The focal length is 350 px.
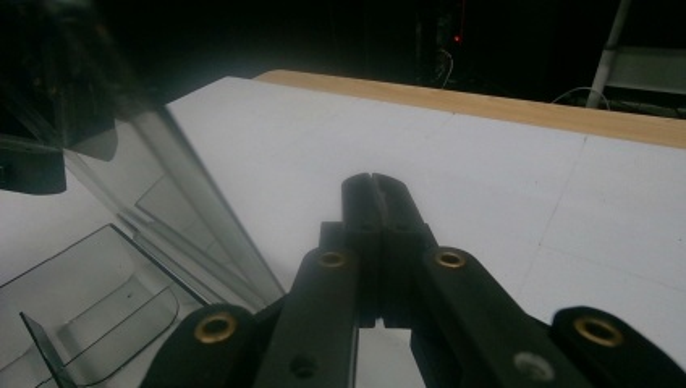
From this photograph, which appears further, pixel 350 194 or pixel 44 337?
pixel 44 337

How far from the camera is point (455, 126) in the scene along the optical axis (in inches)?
13.56

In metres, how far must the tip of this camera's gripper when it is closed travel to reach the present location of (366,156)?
0.22

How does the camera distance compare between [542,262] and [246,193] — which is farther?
[246,193]

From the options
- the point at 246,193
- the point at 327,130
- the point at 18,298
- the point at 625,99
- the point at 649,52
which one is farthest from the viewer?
the point at 625,99

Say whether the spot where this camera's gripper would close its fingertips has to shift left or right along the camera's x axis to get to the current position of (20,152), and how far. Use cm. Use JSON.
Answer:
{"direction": "left", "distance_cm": 16.0}

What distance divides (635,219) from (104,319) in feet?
1.10

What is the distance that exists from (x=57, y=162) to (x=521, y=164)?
306 millimetres

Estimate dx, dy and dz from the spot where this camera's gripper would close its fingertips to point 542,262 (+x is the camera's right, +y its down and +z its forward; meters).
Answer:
(0.108, 0.034, 0.091)

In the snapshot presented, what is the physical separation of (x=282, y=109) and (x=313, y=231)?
234 mm

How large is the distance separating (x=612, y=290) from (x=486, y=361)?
0.18m

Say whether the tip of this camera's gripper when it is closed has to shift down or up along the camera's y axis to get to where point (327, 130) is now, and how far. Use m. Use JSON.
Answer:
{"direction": "up", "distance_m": 0.074}

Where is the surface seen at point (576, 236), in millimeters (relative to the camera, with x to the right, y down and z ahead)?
(144, 27, 215)

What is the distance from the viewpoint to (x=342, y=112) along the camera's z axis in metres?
0.41

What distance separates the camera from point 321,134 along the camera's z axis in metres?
0.37

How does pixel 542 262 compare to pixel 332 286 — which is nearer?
pixel 332 286

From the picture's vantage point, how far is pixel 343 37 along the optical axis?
134.6 centimetres

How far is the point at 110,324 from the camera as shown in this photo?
0.21m

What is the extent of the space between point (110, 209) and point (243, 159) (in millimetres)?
123

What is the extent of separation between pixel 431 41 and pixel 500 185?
1.54 meters

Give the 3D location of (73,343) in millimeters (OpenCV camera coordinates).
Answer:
(-156, 87, 202)

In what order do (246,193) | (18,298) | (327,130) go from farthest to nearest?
(327,130) → (246,193) → (18,298)

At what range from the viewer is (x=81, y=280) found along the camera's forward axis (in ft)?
0.70

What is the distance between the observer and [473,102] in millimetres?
407

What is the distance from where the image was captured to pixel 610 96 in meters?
1.36

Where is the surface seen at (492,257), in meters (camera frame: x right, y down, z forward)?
(0.090, 0.039, 0.211)

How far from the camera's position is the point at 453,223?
0.783 ft
